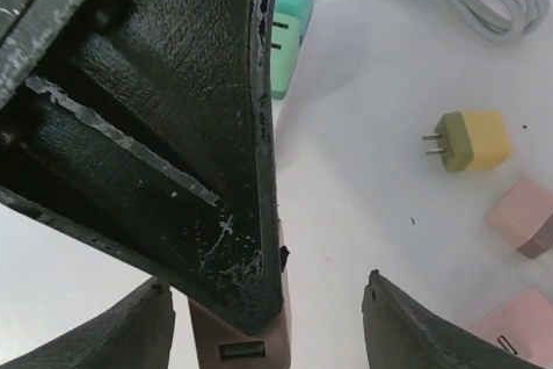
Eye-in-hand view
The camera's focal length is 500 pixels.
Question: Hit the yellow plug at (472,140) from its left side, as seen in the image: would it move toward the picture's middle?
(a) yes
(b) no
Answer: (b) no

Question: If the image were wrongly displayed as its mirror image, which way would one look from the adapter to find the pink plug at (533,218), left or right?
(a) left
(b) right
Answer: (a) left

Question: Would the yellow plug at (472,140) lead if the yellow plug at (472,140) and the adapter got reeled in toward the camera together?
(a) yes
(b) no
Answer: (b) no

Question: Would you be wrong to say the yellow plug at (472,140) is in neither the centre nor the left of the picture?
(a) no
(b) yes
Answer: (a) no

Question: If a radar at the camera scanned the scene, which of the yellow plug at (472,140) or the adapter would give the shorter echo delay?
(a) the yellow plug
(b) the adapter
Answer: (b) the adapter

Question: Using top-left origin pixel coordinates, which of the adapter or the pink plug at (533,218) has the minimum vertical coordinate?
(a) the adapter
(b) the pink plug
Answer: (b) the pink plug

